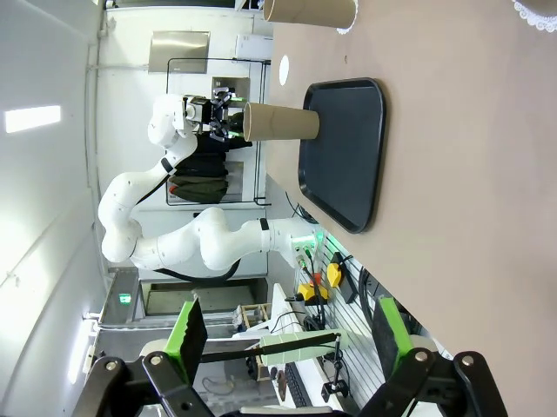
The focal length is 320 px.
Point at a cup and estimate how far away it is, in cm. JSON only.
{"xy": [267, 122], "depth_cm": 62.9}
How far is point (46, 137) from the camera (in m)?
2.399
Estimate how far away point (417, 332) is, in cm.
56.3
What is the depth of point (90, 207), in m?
3.696
